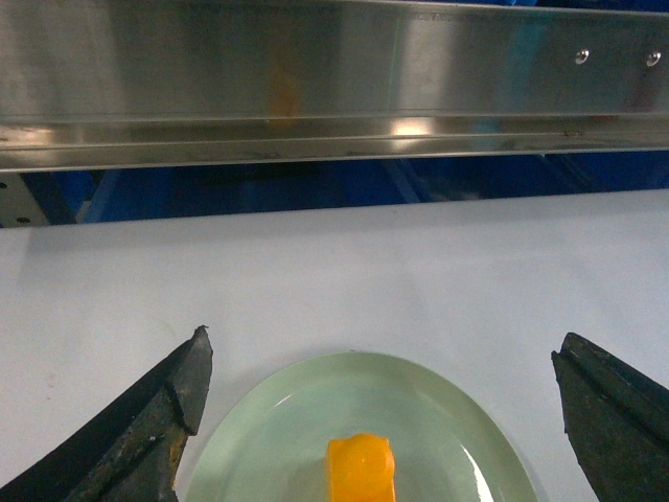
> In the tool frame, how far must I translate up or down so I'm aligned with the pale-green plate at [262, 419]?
Down 13.4 cm
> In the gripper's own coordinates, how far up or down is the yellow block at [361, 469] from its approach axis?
Down 10.6 cm
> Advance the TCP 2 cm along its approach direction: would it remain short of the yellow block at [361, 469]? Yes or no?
Yes
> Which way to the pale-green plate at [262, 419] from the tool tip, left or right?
Left
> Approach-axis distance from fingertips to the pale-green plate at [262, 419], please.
Approximately 8.9 cm
